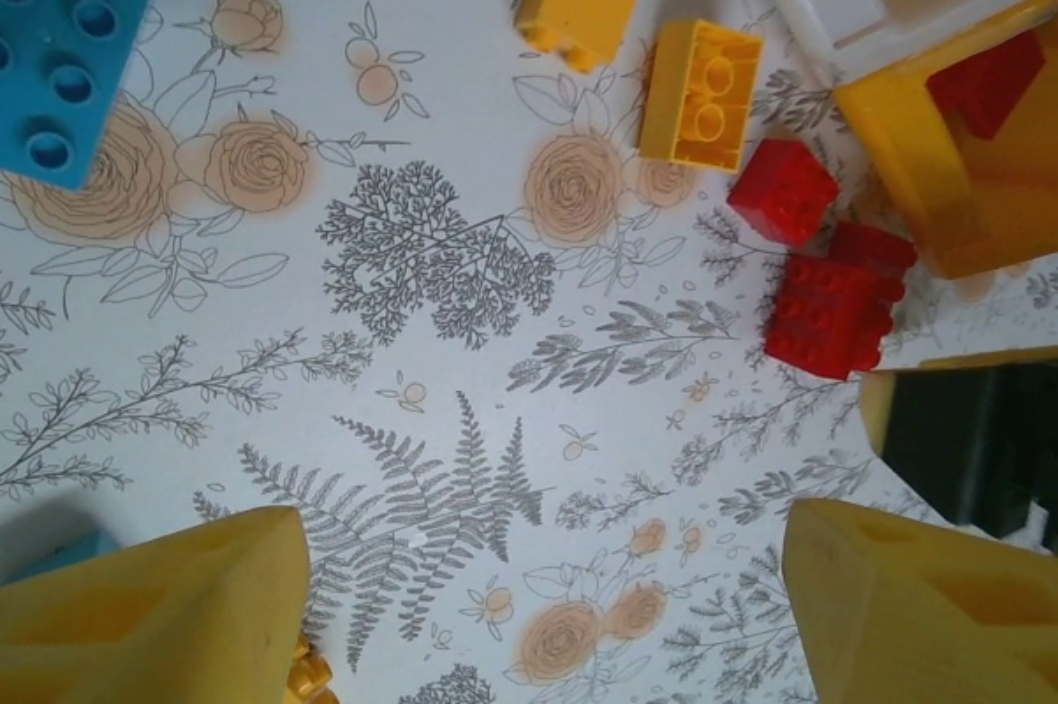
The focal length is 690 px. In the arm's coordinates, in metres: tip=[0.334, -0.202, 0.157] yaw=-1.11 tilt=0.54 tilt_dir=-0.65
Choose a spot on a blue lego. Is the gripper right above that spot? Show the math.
Blue lego: at (51, 27)
Spot straight below the gripper: (330, 307)
Gap right in the picture ≈ -0.060 m
Gap up in the picture ≈ 0.079 m
Picture right, in the arm's axes = (cos(yaw), sin(yaw)) = (cos(-1.11), sin(-1.11)) = (0.445, -0.896)
Picture up, in the arm's axes = (-sin(yaw), cos(yaw)) = (0.896, 0.445)
Move = gap right × picture right + gap up × picture up = -0.060 × (0.445, -0.896) + 0.079 × (0.896, 0.445) = (0.044, 0.089) m
Goal = tip + move = (0.334, -0.202) + (0.044, 0.089) = (0.378, -0.113) m
Length of the move = √(0.044² + 0.089²) = 0.099 m
Lined up (within 0.02 m)? 0.099 ≥ 0.02, so no
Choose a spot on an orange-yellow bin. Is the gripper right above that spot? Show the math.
Orange-yellow bin: at (949, 194)
Spot straight below the gripper: (330, 307)
Gap right in the picture ≈ 0.243 m
Gap up in the picture ≈ 0.026 m
Picture right, in the arm's axes = (cos(yaw), sin(yaw)) = (cos(-1.11), sin(-1.11)) = (0.445, -0.896)
Picture up, in the arm's axes = (-sin(yaw), cos(yaw)) = (0.896, 0.445)
Move = gap right × picture right + gap up × picture up = 0.243 × (0.445, -0.896) + 0.026 × (0.896, 0.445) = (0.131, -0.206) m
Goal = tip + move = (0.334, -0.202) + (0.131, -0.206) = (0.465, -0.408) m
Length of the move = √(0.131² + (-0.206)²) = 0.244 m
Lined up (within 0.02 m)? 0.244 ≥ 0.02, so no
